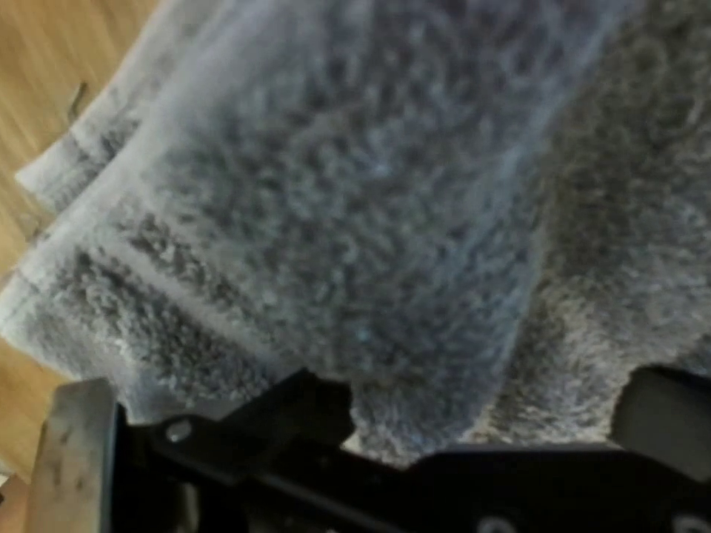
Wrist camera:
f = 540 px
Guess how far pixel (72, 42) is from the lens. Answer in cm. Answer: Maybe 9.7 cm.
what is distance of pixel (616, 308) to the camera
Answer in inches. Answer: Close to 4.2 in.
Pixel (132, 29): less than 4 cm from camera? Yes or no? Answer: no
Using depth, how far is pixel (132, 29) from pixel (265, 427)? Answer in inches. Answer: Roughly 3.0 in.
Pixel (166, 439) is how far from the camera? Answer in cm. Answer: 9.6 cm, roughly.
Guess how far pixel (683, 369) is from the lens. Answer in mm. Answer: Somewhere near 109 mm.
